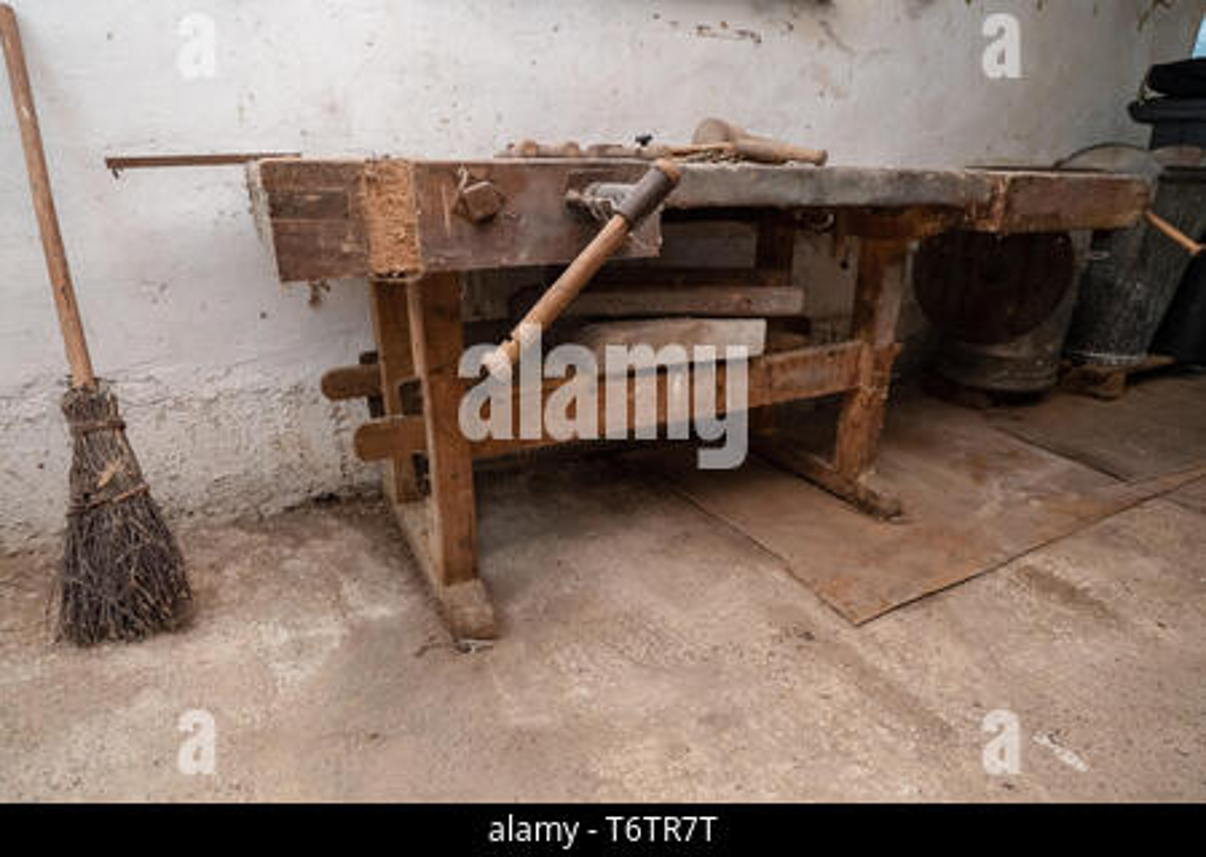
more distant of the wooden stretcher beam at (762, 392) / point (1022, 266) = point (1022, 266)
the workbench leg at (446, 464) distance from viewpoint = 1.58 metres
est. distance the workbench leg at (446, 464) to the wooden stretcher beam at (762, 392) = 0.74 metres
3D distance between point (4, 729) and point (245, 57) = 1.38 metres
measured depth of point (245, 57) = 1.78 metres
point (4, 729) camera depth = 1.37 metres
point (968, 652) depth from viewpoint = 1.59 metres
